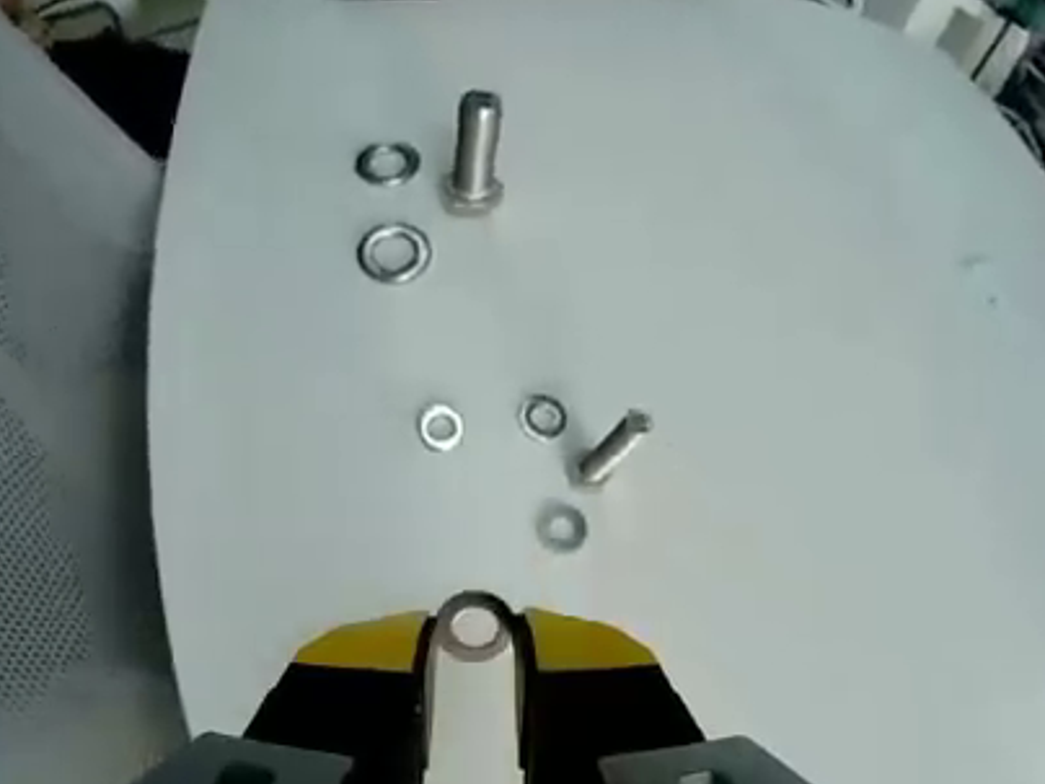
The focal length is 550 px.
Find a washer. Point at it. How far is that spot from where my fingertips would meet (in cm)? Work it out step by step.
Where the fingertips would meet: pixel (501, 595), depth ≈ 12.8 cm
Washer: pixel (397, 231), depth ≈ 26.6 cm
Forward = object depth - fingertip depth = 26.6 - 12.8 = 13.8 cm
Right of the fingertips ≈ -4.0 cm
Down from the fingertips ≈ -12.5 cm
Total distance = √(forward² + right² + down²) = √(13.8² + (-4.0)² + (-12.5)²) = 19.0 cm
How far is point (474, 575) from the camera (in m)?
0.199
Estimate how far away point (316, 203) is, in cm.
27.4
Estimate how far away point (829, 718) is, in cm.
17.0
